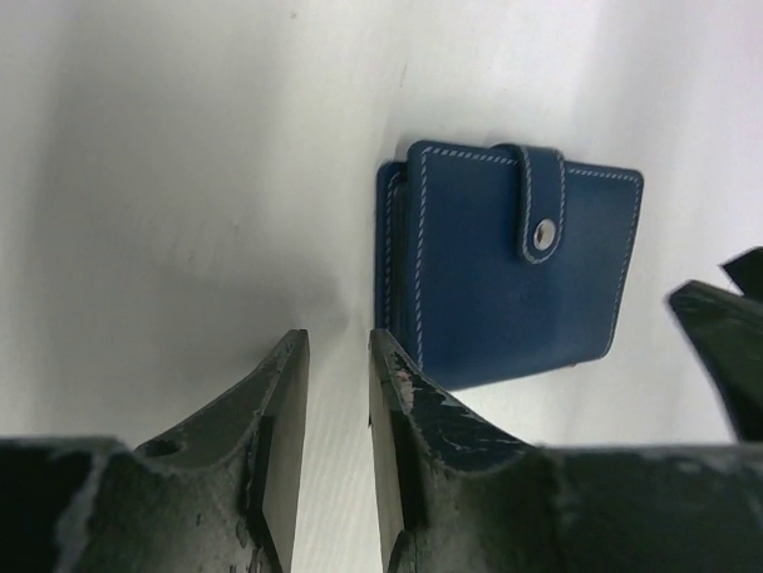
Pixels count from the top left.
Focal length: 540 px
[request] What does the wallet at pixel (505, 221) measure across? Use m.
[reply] 0.077 meters
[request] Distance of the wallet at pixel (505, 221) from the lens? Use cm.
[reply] 17.3 centimeters
